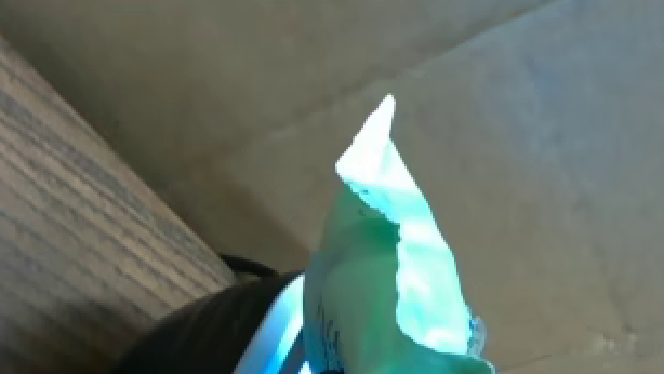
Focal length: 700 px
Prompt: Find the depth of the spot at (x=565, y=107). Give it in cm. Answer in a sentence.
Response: Measured from the camera, the spot at (x=565, y=107) is 21.2 centimeters away.

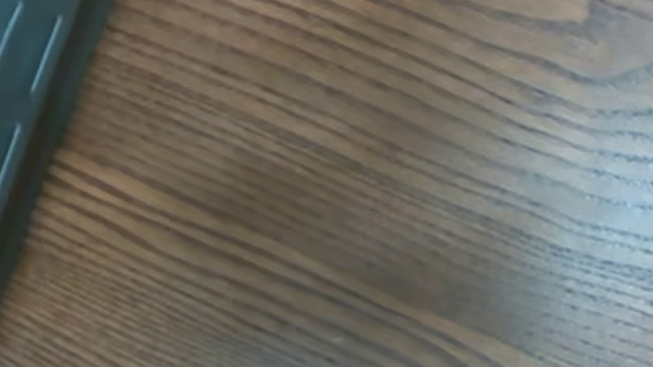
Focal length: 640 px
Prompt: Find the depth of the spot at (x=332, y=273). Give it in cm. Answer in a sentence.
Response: Measured from the camera, the spot at (x=332, y=273) is 24.3 centimeters away.

